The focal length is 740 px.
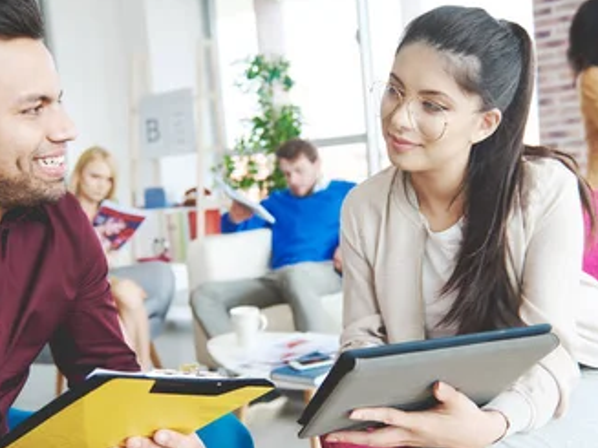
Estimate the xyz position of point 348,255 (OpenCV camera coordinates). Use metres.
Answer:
(0.10, 0.06, 1.43)

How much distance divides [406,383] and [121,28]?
5969 millimetres

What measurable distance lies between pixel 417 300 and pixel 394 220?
0.51ft

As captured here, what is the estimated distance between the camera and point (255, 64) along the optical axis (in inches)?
237

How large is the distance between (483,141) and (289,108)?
4.68 metres

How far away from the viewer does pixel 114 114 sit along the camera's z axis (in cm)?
630

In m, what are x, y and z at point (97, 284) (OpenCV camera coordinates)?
(-0.36, 0.11, 1.33)

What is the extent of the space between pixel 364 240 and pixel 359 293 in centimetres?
10

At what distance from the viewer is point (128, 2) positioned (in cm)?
631

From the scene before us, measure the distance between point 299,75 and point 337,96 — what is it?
446 mm

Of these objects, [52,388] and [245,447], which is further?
[52,388]

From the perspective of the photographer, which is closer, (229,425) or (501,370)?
(501,370)

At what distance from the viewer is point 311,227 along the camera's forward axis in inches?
151

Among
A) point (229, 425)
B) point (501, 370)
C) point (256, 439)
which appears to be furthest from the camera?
point (256, 439)

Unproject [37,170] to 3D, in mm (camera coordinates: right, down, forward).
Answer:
(-391, -79, 1115)

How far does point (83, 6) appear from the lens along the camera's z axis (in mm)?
6106

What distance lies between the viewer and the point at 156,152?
5904 mm

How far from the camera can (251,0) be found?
666 cm

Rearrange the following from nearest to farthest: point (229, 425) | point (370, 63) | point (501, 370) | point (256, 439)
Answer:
point (501, 370)
point (229, 425)
point (256, 439)
point (370, 63)

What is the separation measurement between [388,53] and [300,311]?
3099 mm

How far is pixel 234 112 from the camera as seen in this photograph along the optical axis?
679 cm

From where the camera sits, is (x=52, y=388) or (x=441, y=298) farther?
(x=52, y=388)

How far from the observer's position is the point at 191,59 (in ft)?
21.9
